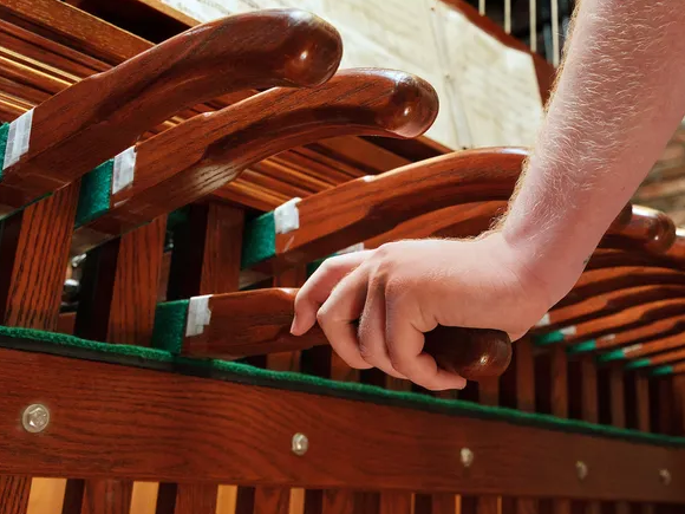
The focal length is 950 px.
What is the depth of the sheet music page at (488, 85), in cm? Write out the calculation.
Edges: (449, 7), (477, 147)
Physical size ≈ 29.5 cm
Size in the image = √((477 - 449)² + (147 - 7)²) = 143 px
Depth = focal length × physical size / size in the image = 950 × 29.5 / 143 = 196.0 cm
